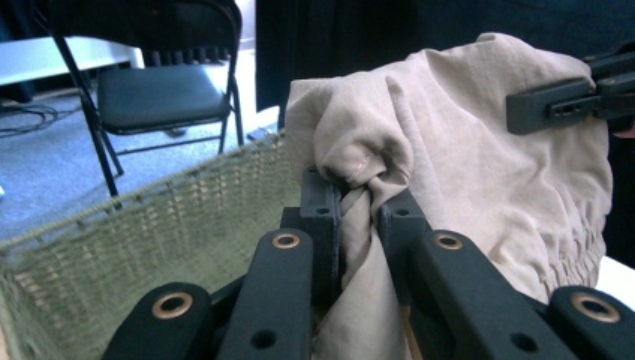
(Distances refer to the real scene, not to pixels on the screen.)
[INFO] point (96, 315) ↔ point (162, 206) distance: 123 mm
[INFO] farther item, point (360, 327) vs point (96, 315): point (96, 315)
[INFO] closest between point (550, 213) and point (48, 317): point (550, 213)
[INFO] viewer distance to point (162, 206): 317 mm
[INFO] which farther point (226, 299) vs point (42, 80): point (42, 80)
